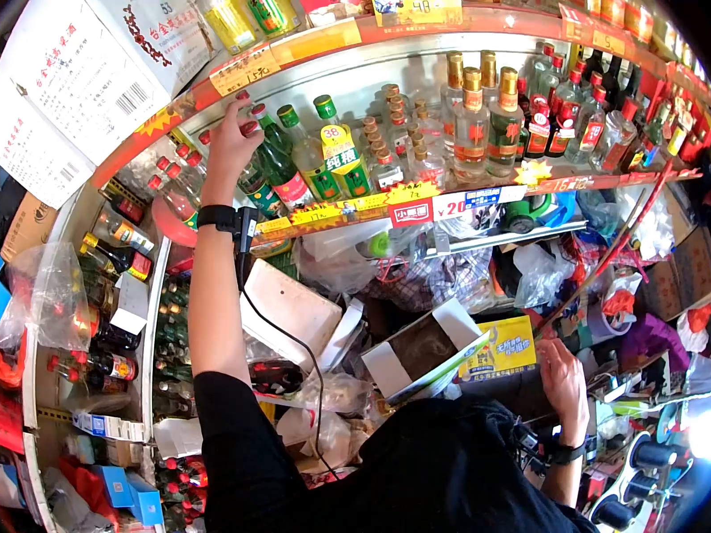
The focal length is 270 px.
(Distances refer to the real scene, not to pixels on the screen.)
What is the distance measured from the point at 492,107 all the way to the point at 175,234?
0.989 m

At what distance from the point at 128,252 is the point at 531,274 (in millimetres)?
1391

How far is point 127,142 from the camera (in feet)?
1.024

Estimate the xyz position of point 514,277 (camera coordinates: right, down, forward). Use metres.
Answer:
(0.656, 0.040, 0.994)

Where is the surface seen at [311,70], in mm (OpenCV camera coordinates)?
(-104, -502, 561)

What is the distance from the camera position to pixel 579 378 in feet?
1.031

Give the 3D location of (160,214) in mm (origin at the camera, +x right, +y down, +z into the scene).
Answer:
(-691, -191, 783)

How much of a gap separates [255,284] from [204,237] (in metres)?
0.530

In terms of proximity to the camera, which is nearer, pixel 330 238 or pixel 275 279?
pixel 330 238

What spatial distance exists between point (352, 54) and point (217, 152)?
18.09 inches

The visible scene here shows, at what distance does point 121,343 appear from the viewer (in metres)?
0.582

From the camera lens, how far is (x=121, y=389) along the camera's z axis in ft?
1.778

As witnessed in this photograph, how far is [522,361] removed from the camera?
113.6 centimetres

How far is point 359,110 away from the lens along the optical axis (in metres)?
0.691

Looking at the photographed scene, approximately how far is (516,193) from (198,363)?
68.4cm

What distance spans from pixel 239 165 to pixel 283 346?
645mm

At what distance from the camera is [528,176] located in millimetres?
498

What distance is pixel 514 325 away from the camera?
121.4 cm

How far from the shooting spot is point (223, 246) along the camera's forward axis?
327mm
